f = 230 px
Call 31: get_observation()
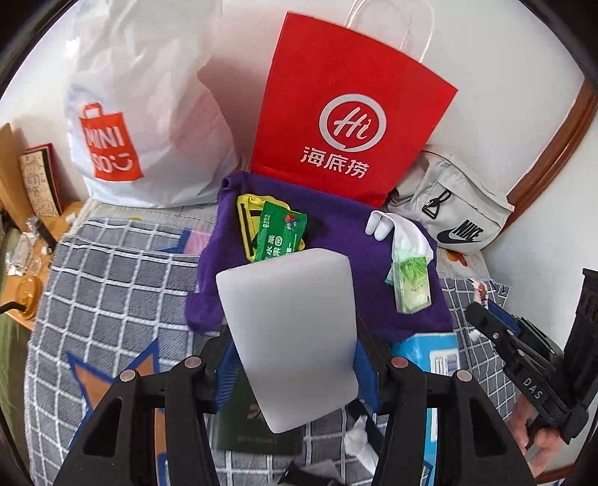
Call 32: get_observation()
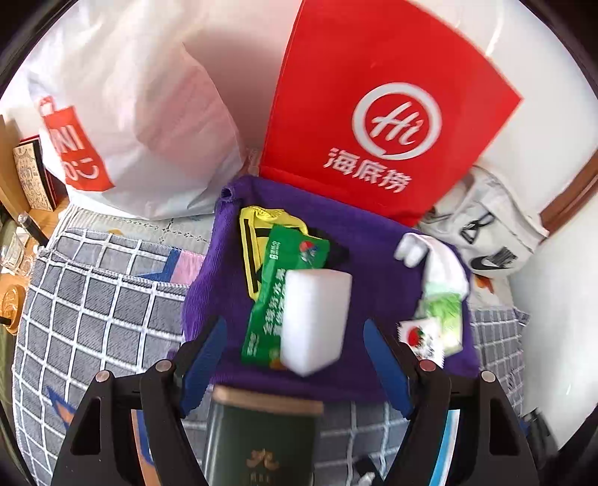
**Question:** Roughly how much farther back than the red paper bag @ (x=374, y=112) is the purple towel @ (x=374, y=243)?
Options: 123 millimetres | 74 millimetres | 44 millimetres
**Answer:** 123 millimetres

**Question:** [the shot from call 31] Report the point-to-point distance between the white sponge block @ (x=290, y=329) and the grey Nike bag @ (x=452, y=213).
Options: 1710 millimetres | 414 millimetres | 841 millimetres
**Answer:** 414 millimetres

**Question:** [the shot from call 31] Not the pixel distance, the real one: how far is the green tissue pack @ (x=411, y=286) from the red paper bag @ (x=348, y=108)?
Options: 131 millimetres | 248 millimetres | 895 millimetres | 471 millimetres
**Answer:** 248 millimetres

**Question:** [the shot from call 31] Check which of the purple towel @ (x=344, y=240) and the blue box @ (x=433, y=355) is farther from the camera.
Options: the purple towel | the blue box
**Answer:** the purple towel

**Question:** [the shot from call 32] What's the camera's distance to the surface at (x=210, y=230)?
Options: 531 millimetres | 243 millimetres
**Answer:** 243 millimetres

